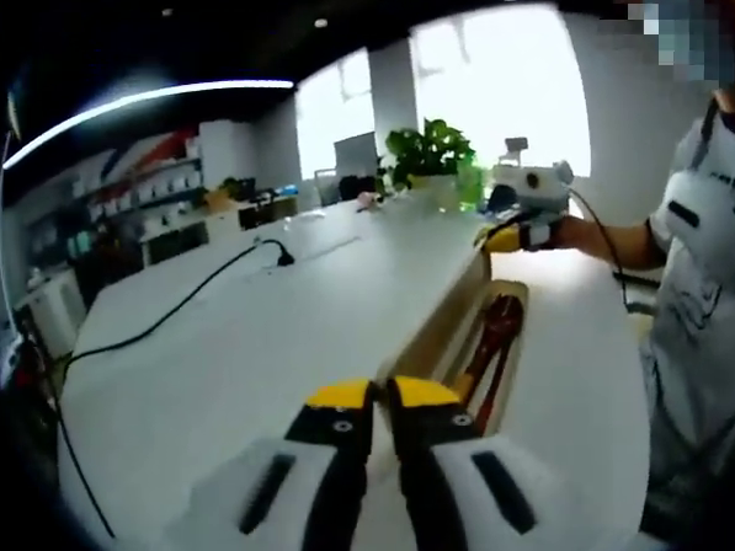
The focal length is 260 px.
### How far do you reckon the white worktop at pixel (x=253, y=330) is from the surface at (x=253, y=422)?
about 148 mm

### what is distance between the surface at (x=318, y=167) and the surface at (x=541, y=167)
about 3944 mm

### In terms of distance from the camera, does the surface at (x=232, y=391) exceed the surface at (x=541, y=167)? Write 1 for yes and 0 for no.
0

